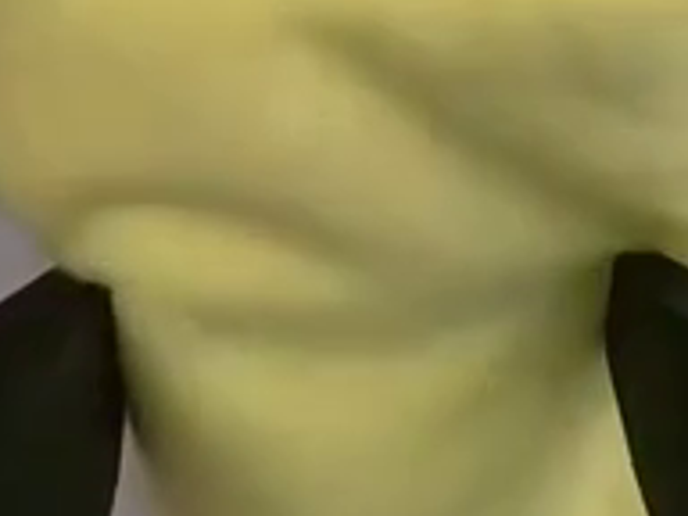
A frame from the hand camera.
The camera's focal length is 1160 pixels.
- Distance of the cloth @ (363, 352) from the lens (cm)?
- Somewhere near 10.4 cm.
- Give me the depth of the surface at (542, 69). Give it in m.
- Approximately 0.092 m.
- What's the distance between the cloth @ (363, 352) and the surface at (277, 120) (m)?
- It's about 0.023 m.
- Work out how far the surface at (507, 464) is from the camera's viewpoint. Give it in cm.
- The depth is 11.7 cm.
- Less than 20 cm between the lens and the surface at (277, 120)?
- yes
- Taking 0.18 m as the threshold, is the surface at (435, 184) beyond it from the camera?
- no
